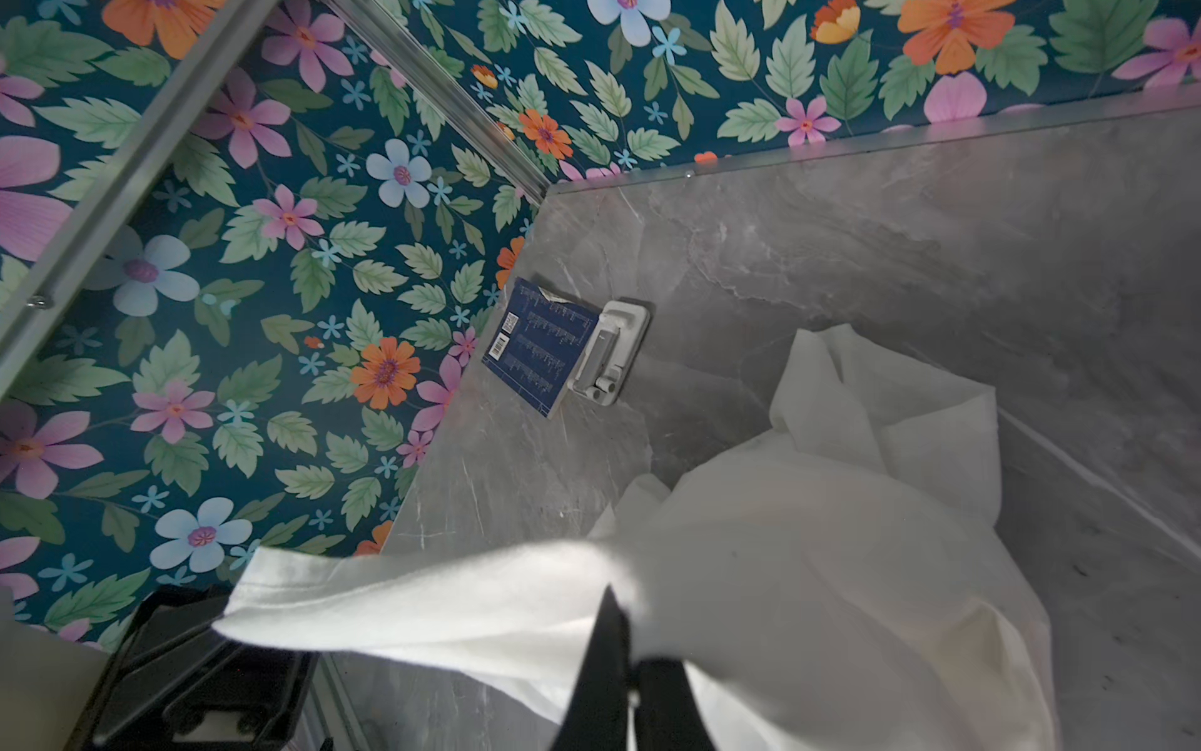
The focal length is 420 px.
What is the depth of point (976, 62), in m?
0.33
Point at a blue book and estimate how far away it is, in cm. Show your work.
Position in the image: (544, 332)
Opposite edges: (514, 390), (558, 296)
Size in the image = sqrt((558 - 514)^2 + (390 - 296)^2) = 104 px
Actual size: about 12.8 cm
Depth = focal length * actual size / size in the image = 420 * 12.8 / 104 = 51.7 cm
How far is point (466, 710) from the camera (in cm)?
41.0
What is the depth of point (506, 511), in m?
0.48
